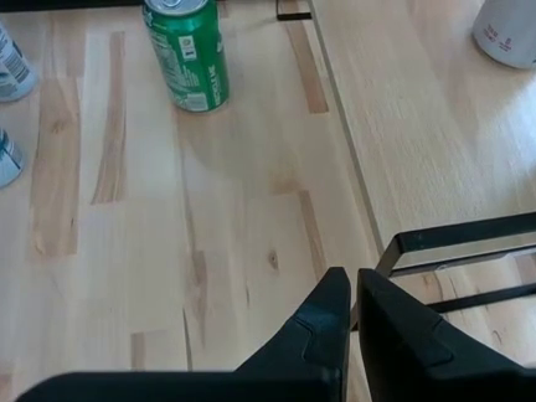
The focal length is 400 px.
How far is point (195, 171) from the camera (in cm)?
40.7
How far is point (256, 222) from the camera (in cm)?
38.9
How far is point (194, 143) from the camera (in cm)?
42.3
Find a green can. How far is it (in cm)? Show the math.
Position in the image: (180, 20)
Endpoints: (158, 58), (223, 48)
Size in the image = sqrt((223 - 158)^2 + (58 - 48)^2) = 66 px
Actual size: about 6.0 cm
Depth = focal length * actual size / size in the image = 400 * 6.0 / 66 = 36.4 cm
